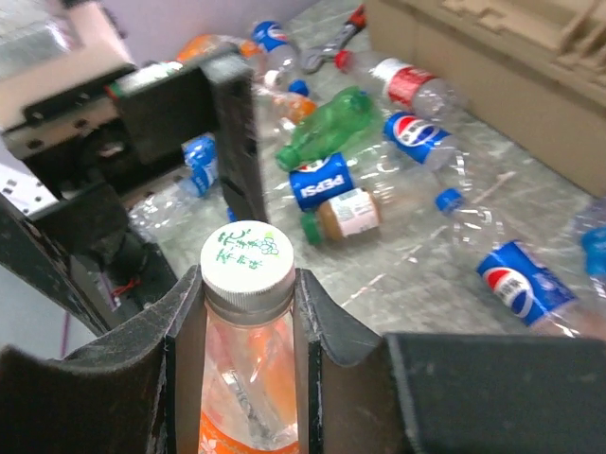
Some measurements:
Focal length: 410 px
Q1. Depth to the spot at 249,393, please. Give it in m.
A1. 0.146 meters.

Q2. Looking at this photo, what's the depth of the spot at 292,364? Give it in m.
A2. 0.145 meters.

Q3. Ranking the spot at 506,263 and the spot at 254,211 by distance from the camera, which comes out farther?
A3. The spot at 506,263.

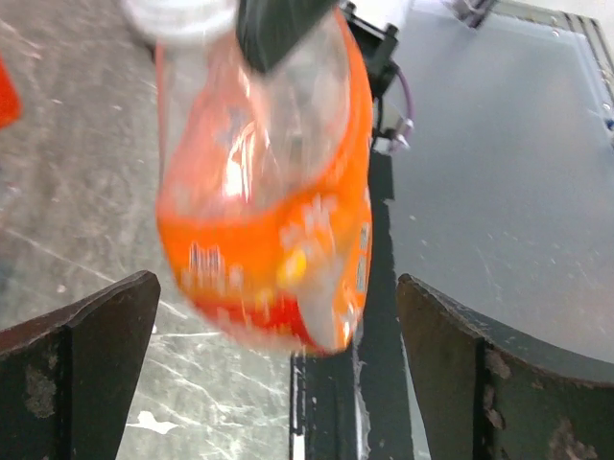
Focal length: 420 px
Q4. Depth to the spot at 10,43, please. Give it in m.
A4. 0.482 meters.

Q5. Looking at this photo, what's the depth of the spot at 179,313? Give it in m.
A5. 0.400 meters.

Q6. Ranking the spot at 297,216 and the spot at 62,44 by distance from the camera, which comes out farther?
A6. The spot at 62,44.

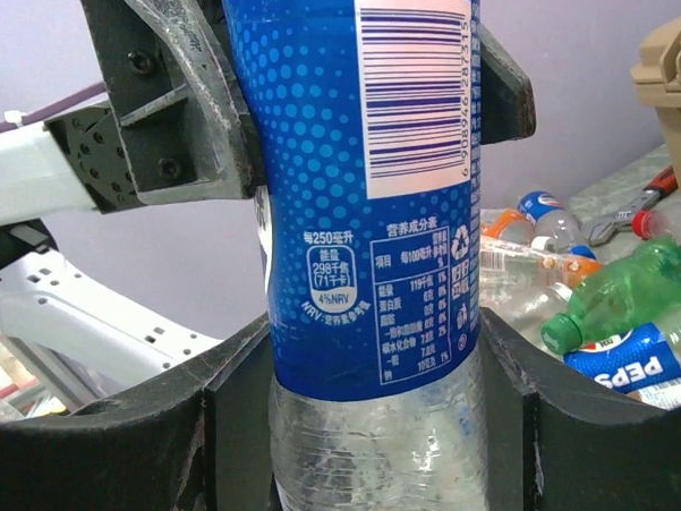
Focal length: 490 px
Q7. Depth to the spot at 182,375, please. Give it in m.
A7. 0.095 meters.

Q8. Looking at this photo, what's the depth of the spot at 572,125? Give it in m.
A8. 0.704 meters.

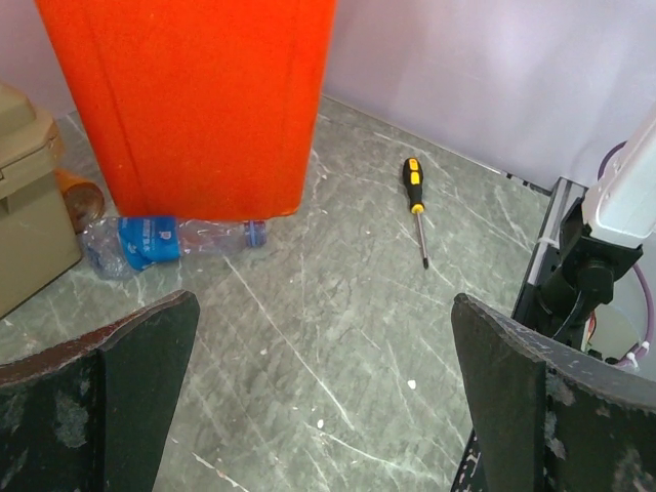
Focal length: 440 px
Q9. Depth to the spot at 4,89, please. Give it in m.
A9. 0.358 meters.

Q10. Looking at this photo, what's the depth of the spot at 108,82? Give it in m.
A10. 0.409 meters.

